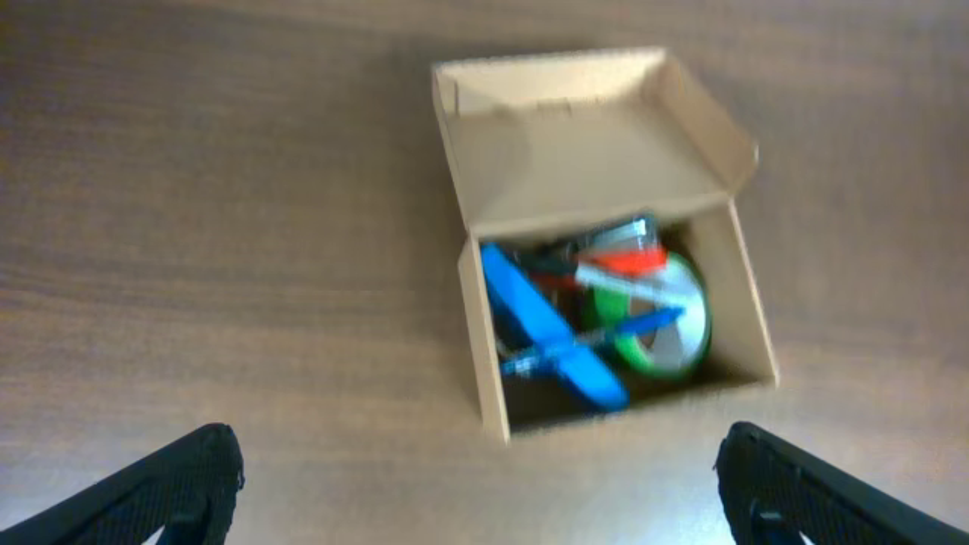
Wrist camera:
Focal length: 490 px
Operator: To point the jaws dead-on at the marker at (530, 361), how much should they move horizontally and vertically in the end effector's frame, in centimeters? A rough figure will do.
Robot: right 3 centimeters and down 12 centimeters
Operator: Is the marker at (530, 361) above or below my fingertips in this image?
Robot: above
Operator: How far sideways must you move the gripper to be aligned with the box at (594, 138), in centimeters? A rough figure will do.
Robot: right 8 centimeters
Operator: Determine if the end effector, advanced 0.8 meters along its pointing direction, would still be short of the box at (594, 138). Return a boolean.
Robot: false
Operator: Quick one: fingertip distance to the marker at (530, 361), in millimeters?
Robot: 235 millimeters
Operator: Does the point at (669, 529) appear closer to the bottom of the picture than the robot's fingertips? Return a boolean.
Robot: true
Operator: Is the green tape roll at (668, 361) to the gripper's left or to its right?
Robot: right
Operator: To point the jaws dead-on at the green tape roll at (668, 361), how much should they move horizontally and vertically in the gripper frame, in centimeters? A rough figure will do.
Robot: right 14 centimeters and down 15 centimeters
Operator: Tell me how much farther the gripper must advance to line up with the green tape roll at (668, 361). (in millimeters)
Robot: 229 millimeters
